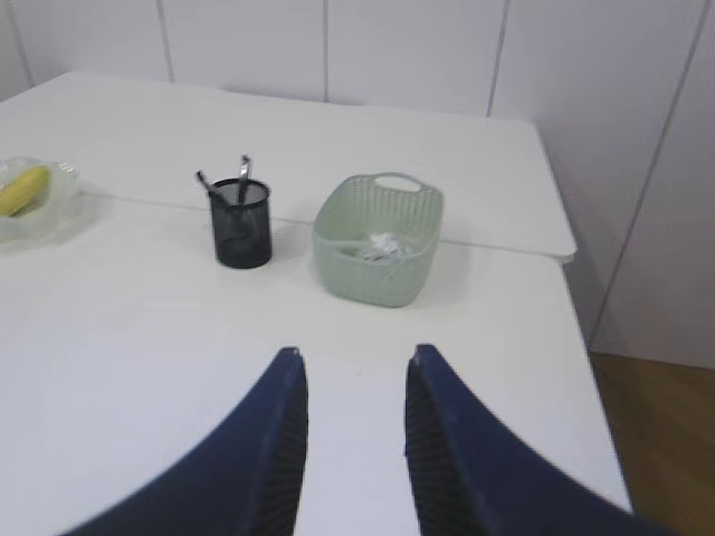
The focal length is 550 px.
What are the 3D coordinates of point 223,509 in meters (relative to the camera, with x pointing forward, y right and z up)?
(0.064, -0.016, -0.031)

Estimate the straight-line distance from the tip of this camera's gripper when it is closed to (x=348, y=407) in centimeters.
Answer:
46.4

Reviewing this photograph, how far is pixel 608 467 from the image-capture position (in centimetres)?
51.8

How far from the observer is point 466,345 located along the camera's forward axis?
2.131 ft

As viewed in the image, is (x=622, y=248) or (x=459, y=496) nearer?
(x=459, y=496)

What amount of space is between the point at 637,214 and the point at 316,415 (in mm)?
1123

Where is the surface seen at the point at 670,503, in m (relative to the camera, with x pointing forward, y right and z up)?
(1.267, 0.713, -0.588)

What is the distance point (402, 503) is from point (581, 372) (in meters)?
0.268

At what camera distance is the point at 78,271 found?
73.1cm

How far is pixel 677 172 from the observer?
128.7cm

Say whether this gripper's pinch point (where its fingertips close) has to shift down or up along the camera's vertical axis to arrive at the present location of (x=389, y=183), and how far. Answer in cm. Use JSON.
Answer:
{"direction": "up", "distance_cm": 12.1}

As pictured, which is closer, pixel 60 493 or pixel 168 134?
pixel 60 493

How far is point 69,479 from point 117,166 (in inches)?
25.43

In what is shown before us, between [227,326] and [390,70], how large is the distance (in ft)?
2.736

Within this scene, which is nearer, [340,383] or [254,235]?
[340,383]

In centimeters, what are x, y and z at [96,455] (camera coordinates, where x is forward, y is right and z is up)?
(50.4, -24.0, -19.0)

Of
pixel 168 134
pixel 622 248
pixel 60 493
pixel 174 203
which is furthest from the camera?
pixel 622 248

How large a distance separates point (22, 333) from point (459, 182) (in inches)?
28.02

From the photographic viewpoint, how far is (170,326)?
652 millimetres

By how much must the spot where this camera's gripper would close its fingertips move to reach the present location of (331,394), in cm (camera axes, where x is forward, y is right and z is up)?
(45.5, -2.9, -13.0)

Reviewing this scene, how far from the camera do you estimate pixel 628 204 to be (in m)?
1.358

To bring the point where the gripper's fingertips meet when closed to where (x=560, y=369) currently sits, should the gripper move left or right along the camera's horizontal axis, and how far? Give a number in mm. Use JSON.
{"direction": "right", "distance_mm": 227}

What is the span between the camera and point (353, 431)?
0.539 metres

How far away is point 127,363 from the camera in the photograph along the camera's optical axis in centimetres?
60.1

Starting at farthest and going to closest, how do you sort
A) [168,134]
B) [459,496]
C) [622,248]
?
1. [622,248]
2. [168,134]
3. [459,496]

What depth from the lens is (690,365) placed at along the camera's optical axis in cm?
163.9

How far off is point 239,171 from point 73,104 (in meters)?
0.520
